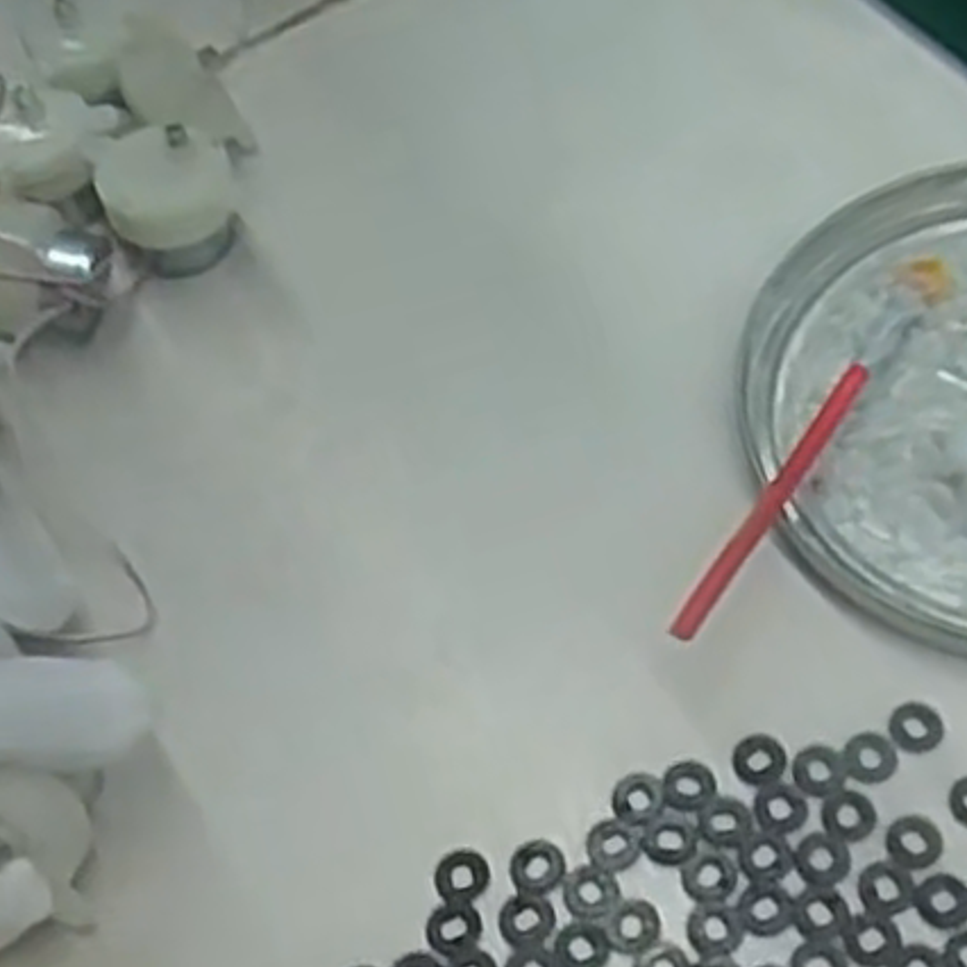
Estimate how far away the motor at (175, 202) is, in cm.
39.3
